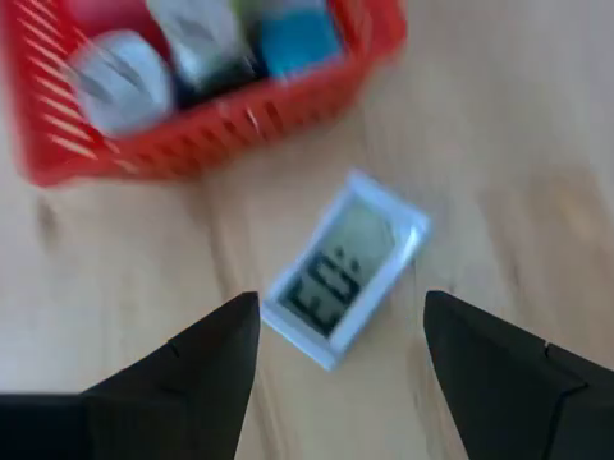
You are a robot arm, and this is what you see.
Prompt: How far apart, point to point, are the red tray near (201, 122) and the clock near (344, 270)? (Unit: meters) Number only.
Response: 0.065

